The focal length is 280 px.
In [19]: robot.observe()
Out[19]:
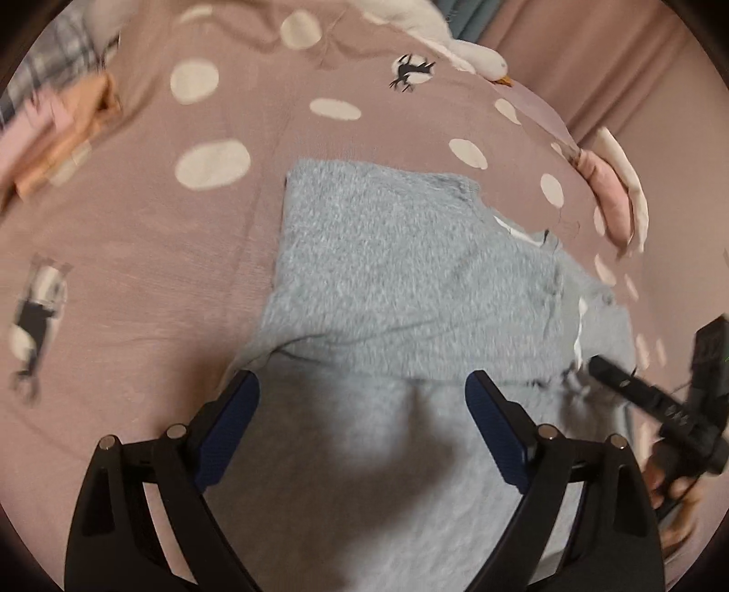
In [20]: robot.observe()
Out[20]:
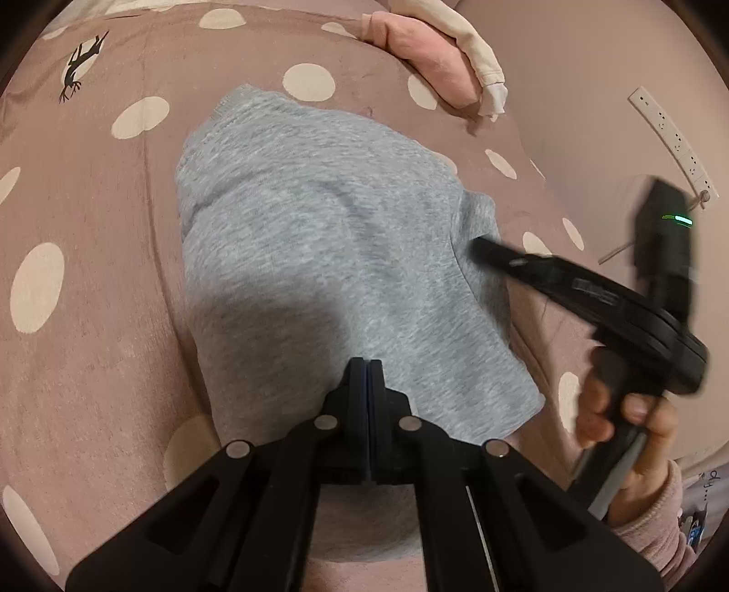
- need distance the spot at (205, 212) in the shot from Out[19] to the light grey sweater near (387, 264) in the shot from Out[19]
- Estimated: 13.5 cm.
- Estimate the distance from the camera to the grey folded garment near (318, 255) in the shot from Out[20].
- It's 10.9 cm away.
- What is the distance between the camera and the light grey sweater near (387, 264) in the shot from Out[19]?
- It's 18.6 cm away.
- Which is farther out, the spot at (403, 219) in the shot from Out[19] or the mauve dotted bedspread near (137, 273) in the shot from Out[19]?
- My answer is the spot at (403, 219) in the shot from Out[19].
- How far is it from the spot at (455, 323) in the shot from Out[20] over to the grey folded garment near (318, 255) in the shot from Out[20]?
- Looks like 9.4 cm.
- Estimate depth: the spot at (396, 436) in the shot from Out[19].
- I'd estimate 13.2 cm.
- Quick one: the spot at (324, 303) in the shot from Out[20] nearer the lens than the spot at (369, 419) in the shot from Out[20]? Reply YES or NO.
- NO
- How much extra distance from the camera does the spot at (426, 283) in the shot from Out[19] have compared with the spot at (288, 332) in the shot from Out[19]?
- Estimated 5.2 cm.
